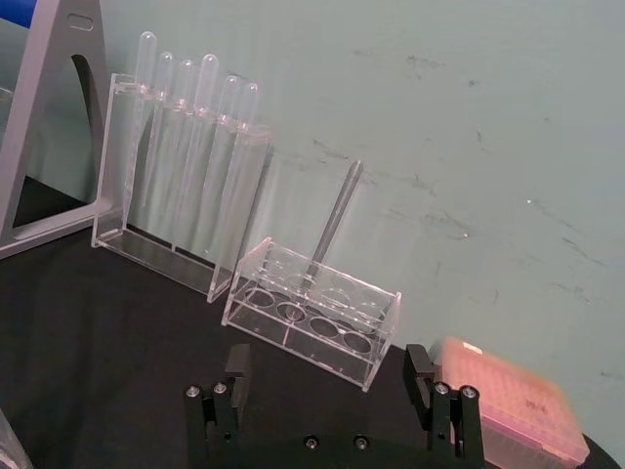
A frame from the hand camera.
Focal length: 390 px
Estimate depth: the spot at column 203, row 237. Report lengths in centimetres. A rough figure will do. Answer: 47
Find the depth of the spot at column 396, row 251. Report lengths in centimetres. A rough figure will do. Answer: 41
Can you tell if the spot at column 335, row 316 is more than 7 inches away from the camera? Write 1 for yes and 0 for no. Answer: 1
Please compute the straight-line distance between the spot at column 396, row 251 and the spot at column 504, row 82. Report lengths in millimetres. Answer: 186
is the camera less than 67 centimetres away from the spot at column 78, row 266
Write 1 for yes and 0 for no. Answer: 1
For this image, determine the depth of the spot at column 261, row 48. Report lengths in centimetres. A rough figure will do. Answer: 39
